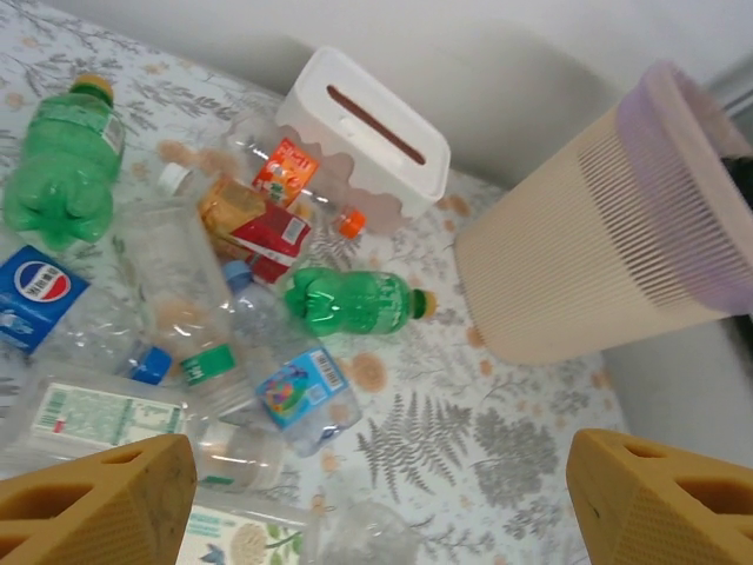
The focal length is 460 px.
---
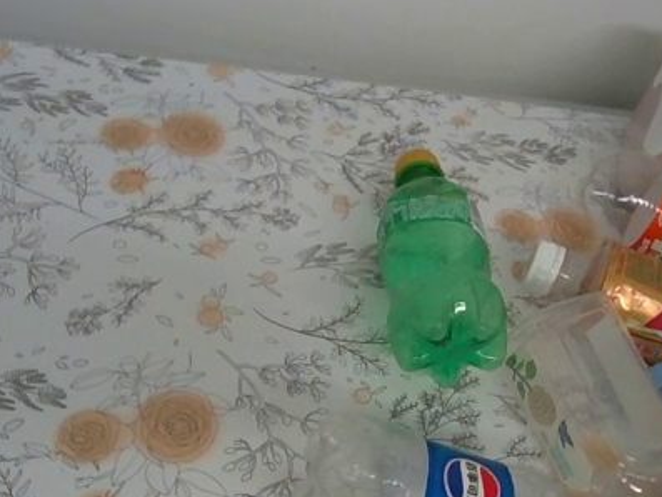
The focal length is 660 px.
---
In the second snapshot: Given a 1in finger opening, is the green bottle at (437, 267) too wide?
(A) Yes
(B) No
A
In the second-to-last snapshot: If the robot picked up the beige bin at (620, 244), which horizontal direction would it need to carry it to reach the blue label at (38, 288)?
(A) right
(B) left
B
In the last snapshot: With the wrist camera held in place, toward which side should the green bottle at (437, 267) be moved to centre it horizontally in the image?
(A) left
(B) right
A
